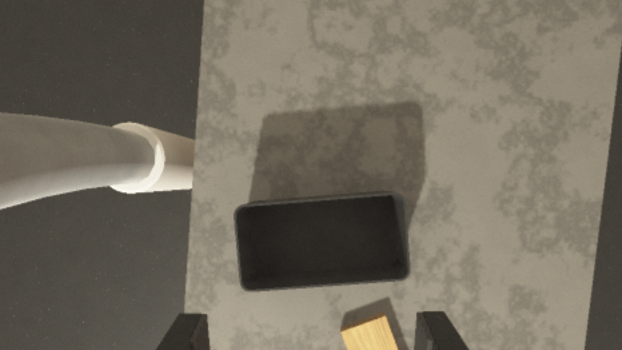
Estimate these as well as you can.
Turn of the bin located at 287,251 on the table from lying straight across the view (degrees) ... 5
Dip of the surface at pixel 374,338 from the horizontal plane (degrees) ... 0
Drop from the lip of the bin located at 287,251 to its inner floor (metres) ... 0.078
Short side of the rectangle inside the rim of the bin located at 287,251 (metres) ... 0.095
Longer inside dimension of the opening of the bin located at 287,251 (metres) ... 0.190
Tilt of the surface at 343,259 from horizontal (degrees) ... 0
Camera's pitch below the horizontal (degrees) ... 88
